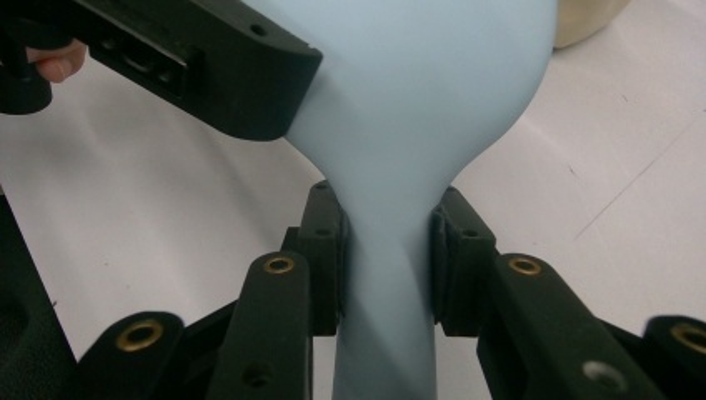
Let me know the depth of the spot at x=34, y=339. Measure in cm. Depth: 15.0 cm.
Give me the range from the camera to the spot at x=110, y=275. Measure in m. Roughly 0.163 m from the viewpoint.
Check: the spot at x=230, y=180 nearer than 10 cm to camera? no
